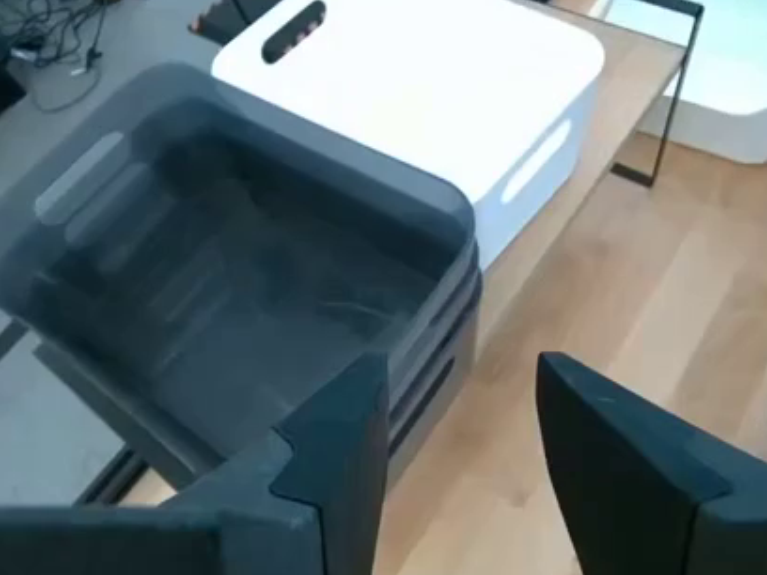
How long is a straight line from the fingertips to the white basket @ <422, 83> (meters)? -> 0.22
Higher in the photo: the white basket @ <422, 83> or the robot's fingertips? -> the white basket @ <422, 83>
